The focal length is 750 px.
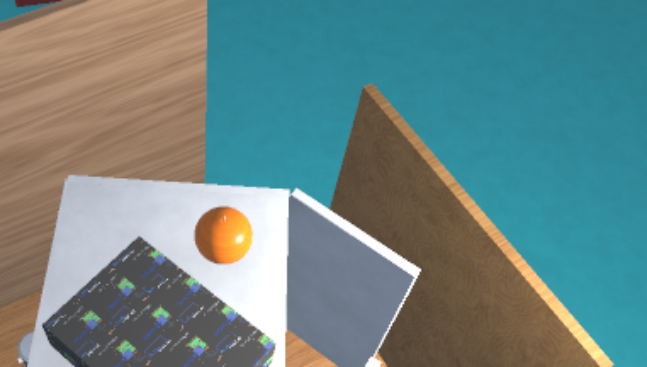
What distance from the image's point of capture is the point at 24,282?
1667mm

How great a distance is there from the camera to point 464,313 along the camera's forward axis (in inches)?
54.52

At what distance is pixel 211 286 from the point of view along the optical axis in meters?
0.897

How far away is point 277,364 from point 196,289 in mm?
130

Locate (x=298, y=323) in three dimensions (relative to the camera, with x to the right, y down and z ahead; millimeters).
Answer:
(-42, 234, 1235)

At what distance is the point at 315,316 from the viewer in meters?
1.182

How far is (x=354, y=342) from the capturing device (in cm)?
115.8

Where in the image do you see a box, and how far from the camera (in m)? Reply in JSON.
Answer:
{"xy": [160, 345], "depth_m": 0.782}

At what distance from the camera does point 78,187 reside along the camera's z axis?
95.3cm

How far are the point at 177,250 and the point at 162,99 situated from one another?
62.9 cm

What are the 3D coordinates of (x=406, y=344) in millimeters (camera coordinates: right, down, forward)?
(177, 348, 1629)

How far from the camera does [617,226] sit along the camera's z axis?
2.586m

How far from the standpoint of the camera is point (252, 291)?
2.956 feet
